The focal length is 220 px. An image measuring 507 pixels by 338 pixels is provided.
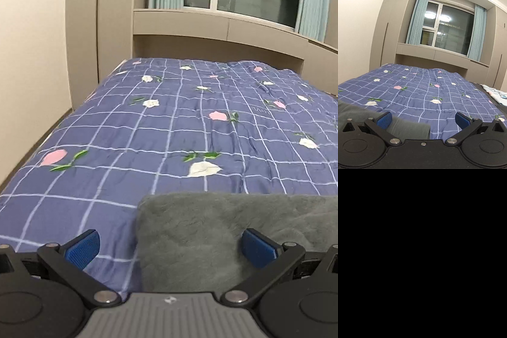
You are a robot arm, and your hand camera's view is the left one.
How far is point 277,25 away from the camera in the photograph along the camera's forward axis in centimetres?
176.0

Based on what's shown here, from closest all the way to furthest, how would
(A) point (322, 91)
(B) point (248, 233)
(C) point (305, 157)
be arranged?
(B) point (248, 233), (C) point (305, 157), (A) point (322, 91)

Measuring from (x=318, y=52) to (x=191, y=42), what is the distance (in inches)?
42.08

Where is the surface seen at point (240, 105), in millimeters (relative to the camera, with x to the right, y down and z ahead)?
(198, -177, 577)

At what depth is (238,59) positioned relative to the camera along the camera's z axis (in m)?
1.606

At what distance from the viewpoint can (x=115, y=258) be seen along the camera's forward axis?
207 mm

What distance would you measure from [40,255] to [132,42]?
168.8cm

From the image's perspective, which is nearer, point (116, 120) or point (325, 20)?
point (116, 120)

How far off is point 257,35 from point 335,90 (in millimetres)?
890

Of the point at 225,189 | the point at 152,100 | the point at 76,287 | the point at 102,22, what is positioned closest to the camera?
the point at 76,287

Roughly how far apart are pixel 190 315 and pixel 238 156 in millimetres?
338

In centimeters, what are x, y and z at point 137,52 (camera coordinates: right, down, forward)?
(-25.2, -91.6, 157.2)

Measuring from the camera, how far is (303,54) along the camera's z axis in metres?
1.373

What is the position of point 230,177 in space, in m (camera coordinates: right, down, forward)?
(0.090, 0.012, 0.319)

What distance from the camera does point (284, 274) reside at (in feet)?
0.227

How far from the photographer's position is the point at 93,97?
0.607 meters

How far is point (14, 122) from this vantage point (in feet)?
3.400

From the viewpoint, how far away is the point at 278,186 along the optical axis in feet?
1.006

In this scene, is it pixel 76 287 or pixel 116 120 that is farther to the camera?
pixel 116 120

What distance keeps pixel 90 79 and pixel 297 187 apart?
5.622 ft

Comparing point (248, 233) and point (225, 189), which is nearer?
point (248, 233)

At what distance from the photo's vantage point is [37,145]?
1312mm

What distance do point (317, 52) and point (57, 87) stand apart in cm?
207.2
